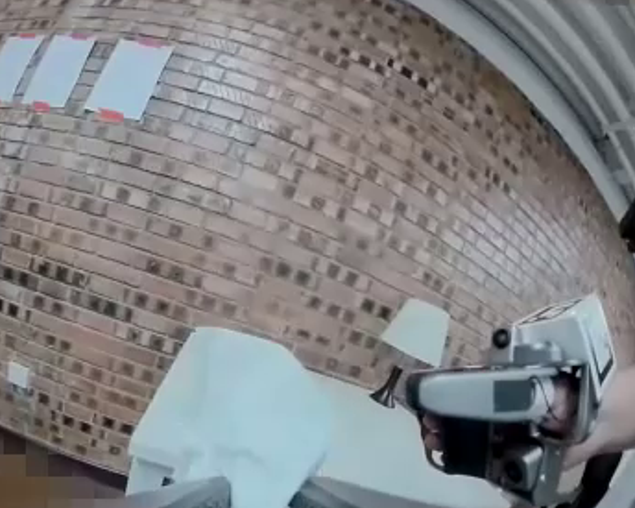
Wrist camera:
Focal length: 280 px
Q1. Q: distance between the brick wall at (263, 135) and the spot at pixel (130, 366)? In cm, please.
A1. That's roughly 89.1 centimeters.

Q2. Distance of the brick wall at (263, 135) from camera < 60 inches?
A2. yes

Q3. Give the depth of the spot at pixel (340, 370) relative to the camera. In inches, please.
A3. The depth is 37.9 inches.

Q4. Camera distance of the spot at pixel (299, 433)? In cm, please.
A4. It's 9.7 centimeters away.

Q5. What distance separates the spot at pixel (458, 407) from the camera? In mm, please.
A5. It's about 149 millimeters away.

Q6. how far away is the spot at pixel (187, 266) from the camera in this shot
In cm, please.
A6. The camera is 82.1 centimeters from the spot at pixel (187, 266).

